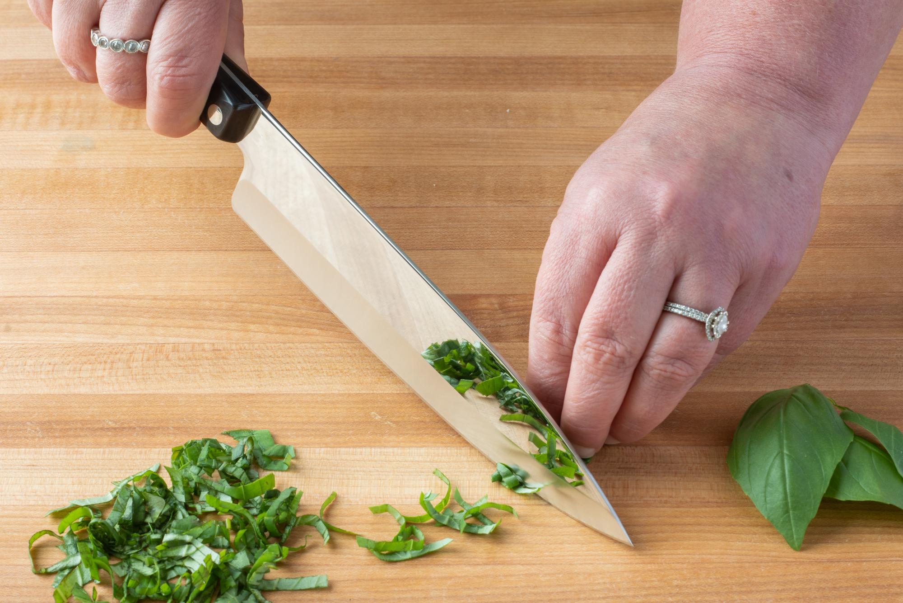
(1) Tell me the width of the basil leaf at (x=788, y=456) in the real world. Use m. Answer in JSON.
Solution: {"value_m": 0.036}
(2) Could you estimate how far the basil leaf at (x=788, y=456) is from the camera? Use m. Answer in JSON.
Solution: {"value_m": 0.384}
(3) How far is the chef knife from where the picture was taken? Use m. Answer in JSON.
Solution: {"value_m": 0.417}
